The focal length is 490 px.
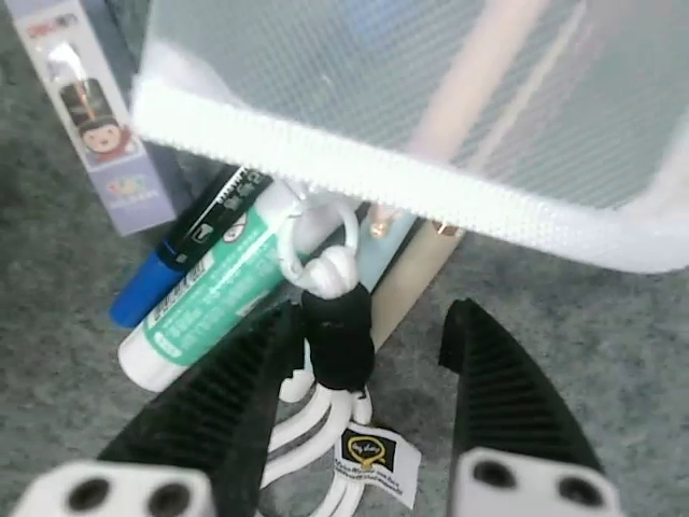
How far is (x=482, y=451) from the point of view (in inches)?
3.13

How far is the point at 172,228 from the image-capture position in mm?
127

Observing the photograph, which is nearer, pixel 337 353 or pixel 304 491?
pixel 337 353

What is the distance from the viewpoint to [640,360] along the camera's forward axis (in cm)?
14.6

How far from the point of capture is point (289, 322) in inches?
4.63

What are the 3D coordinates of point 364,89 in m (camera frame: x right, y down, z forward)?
(0.006, -0.039, 0.118)

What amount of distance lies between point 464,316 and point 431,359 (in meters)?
0.033

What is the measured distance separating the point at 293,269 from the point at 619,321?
0.316ft

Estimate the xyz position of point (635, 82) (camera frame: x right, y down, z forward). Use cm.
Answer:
(7.1, -4.0, 11.7)

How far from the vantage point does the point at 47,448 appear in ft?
0.541

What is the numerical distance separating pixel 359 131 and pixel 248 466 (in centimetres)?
7.9

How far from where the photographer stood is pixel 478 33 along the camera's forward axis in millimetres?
113

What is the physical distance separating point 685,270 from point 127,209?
0.484 feet

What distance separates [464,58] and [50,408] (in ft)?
0.529

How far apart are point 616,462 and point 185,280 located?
0.493 ft

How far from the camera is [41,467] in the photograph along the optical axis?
16.8 cm

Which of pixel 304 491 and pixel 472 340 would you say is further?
pixel 304 491

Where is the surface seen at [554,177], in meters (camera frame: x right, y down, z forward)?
(0.055, -0.019, 0.126)

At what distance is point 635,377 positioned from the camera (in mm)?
149

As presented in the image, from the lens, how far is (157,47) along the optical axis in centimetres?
11.4

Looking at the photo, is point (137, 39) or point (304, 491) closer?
point (137, 39)
